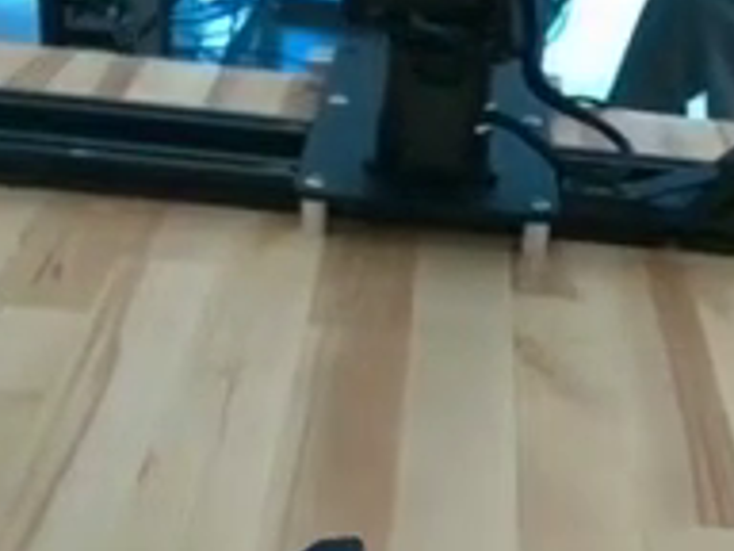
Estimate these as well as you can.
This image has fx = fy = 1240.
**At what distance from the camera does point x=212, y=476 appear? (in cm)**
44.1

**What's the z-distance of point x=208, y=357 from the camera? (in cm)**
50.9

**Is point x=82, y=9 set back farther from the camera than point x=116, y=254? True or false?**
true

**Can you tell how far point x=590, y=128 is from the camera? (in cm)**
69.2

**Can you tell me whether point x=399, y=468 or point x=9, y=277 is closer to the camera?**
point x=399, y=468

